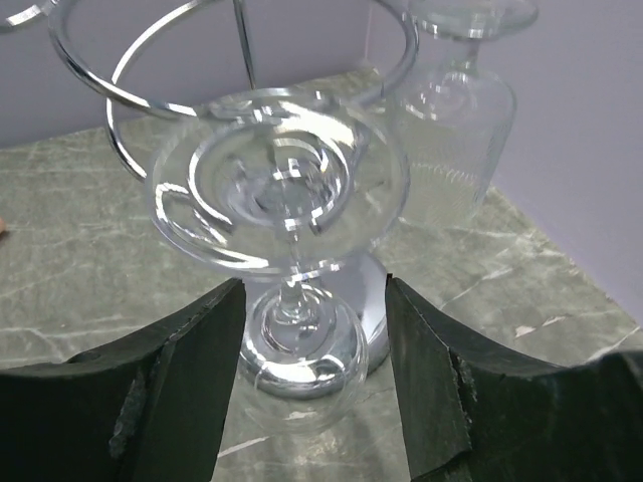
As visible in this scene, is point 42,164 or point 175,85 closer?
point 42,164

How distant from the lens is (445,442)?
0.239 feet

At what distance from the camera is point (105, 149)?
0.538m

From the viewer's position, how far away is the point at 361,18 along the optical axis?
656 millimetres

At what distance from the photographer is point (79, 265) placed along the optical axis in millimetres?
398

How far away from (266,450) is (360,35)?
0.647m

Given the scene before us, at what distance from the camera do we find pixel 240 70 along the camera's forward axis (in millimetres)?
639

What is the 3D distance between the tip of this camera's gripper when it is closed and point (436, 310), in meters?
0.052

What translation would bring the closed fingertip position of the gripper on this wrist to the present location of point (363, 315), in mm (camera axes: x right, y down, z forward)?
(34, 45, 178)

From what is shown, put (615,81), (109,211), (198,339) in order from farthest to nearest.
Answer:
(109,211) > (615,81) > (198,339)

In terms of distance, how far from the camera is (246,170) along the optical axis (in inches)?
4.17

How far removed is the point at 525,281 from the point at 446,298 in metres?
0.077

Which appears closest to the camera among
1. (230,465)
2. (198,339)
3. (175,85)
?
(198,339)

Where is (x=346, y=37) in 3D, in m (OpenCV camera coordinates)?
(0.029, -0.342, 0.669)

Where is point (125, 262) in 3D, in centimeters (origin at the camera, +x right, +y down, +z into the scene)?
(-20.6, 2.4, 39.7)

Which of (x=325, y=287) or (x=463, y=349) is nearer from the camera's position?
(x=463, y=349)

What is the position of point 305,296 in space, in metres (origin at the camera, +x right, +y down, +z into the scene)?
(-0.018, 0.047, 0.318)

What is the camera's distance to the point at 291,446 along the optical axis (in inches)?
10.81

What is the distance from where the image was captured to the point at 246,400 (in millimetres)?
298

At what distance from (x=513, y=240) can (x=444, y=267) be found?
82 millimetres

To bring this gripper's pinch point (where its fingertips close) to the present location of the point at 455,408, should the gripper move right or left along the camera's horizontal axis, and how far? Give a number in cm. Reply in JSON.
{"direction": "right", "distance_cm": 2.7}

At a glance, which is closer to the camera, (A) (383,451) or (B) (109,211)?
(A) (383,451)

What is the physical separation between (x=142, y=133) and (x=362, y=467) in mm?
516

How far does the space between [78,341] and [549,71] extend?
0.482m

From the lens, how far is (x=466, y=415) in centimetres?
6.1

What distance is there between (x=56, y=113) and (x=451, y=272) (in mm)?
602

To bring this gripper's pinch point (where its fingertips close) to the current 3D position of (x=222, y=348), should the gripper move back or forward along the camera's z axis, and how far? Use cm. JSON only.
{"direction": "back", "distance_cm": 3.2}
